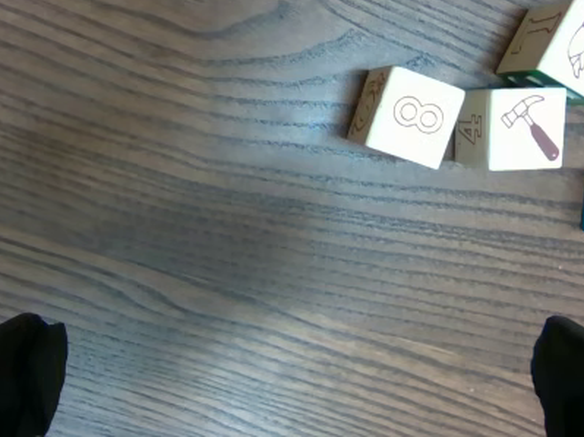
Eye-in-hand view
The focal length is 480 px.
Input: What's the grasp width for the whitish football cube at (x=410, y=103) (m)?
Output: 0.036
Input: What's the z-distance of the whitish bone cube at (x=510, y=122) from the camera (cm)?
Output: 17.8
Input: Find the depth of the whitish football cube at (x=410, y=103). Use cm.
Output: 17.1
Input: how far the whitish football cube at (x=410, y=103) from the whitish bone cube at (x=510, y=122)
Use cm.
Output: 4.1
